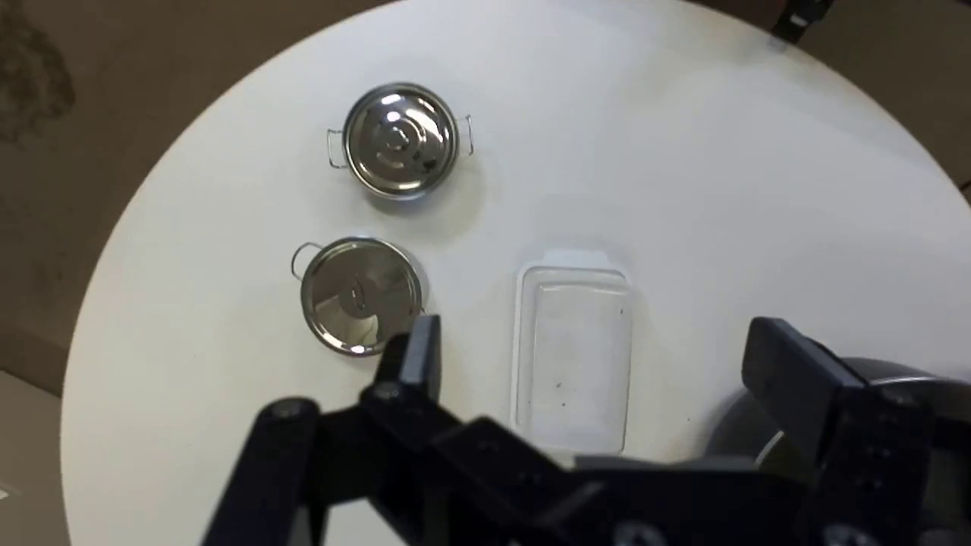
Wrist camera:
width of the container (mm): 109
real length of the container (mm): 173
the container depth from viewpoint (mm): 518
